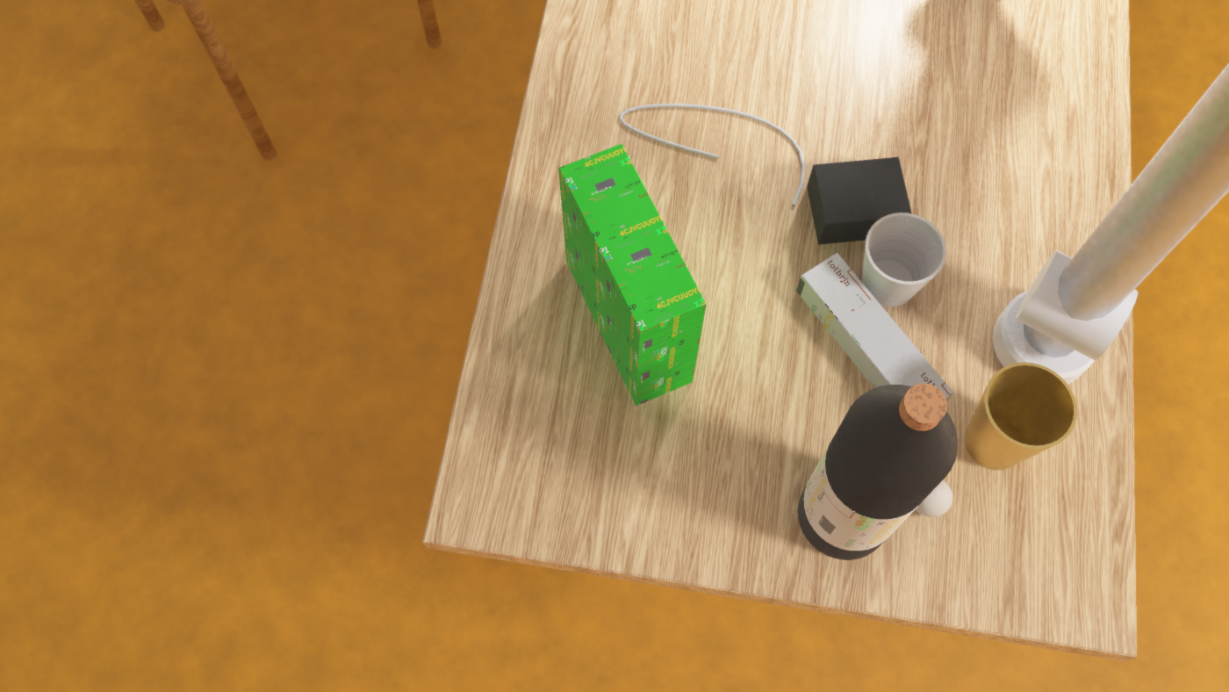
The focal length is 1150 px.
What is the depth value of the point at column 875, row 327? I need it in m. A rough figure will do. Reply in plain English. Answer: Measured from the camera, the point at column 875, row 327 is 1.12 metres away.
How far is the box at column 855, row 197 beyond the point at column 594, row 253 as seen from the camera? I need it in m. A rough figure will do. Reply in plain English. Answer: The box at column 855, row 197 sits deeper in the scene than the point at column 594, row 253, by 0.16 metres.
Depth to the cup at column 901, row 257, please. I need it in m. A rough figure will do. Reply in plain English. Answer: The picture puts the cup at column 901, row 257 at a depth of 1.18 metres.
